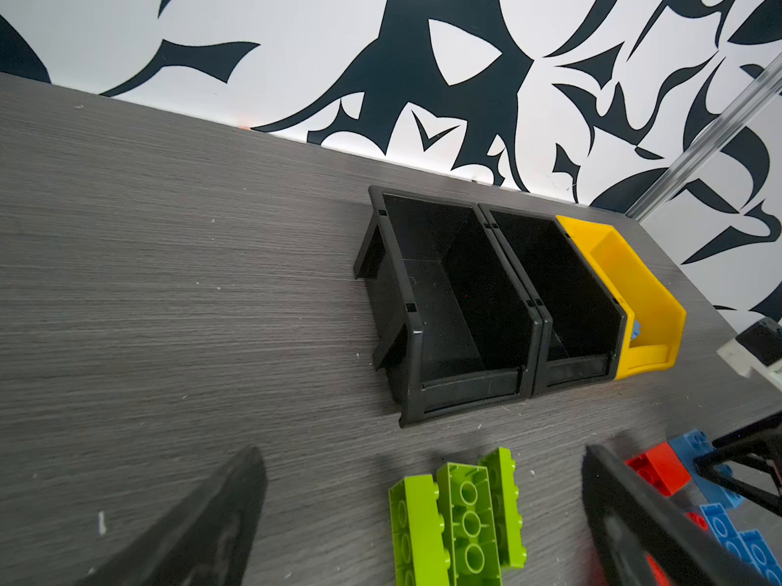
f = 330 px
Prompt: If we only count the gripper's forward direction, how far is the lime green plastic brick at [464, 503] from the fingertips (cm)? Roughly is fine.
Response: It's 7 cm.

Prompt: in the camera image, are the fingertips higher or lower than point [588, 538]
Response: The fingertips are higher in the camera image.

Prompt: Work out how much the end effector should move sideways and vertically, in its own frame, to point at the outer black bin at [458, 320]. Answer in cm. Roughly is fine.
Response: To center the outer black bin at [458, 320] on the tool axis, the gripper moves 4 cm to the right and 10 cm down.

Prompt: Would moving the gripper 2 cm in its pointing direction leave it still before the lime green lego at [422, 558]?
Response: Yes.

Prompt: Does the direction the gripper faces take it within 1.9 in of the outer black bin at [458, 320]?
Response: No.

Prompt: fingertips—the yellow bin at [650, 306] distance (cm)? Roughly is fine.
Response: About 42 cm.

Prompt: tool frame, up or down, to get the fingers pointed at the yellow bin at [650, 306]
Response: To aim directly at the yellow bin at [650, 306], the end effector must shift, in its own frame, down.

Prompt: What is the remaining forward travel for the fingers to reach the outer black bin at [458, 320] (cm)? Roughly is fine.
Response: That'd be 23 cm.

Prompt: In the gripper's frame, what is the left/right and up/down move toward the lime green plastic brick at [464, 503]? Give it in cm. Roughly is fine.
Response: Shift 3 cm to the right and 13 cm down.

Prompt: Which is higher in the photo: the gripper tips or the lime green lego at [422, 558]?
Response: The gripper tips are higher in the photo.

